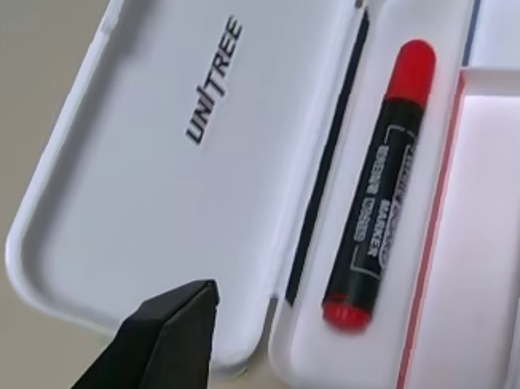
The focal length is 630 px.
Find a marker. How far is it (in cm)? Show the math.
Pixel: (361, 260)
Edges: (359, 178), (403, 191)
Size in pixels = sqrt((403 - 359)**2 + (191 - 178)**2) = 46 px
Real size ~ 1.7 cm
Depth = focal length * real size / size in pixels = 630 * 1.7 / 46 = 23.3 cm
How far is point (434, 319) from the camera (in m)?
0.219
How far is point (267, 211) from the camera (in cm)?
23.5
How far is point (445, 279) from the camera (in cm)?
22.4
